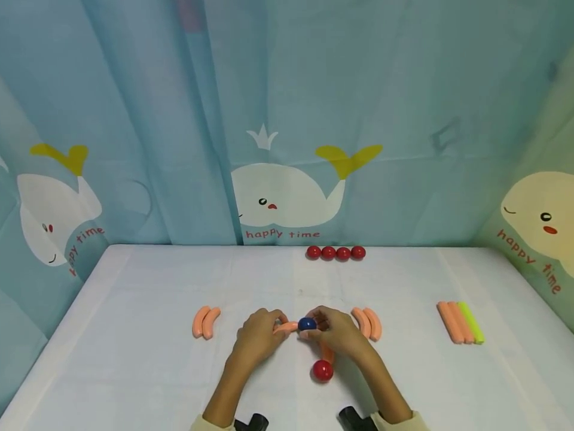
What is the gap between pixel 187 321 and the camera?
21.73 inches

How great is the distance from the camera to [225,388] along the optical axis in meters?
0.399

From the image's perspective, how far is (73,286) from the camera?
58.1 cm

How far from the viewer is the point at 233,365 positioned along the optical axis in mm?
421

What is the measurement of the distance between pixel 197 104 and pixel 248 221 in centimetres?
30.4

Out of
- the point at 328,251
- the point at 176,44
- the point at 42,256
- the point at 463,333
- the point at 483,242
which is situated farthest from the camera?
the point at 483,242

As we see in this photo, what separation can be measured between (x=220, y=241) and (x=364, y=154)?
0.416 meters

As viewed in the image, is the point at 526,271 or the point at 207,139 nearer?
the point at 207,139

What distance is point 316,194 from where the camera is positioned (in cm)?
59.9

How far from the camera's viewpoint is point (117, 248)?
2.339 feet

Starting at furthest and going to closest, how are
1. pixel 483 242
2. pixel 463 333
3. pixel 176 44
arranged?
pixel 483 242, pixel 463 333, pixel 176 44

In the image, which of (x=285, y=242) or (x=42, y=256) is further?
(x=285, y=242)

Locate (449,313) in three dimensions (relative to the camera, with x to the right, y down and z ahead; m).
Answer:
(0.317, 0.214, 0.602)

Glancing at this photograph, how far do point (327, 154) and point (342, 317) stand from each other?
1.048 feet

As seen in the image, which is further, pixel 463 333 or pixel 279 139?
pixel 463 333

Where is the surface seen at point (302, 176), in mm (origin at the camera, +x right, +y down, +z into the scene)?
(28, -83, 551)

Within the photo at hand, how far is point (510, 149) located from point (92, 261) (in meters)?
0.958

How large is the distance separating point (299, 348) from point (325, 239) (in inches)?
11.63

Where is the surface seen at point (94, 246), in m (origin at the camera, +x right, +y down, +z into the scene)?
(-0.503, 0.090, 0.691)

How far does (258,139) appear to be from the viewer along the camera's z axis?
0.481m

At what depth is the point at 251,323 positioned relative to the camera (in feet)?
1.609

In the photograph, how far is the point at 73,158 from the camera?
521 mm

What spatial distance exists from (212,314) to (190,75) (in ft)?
1.599
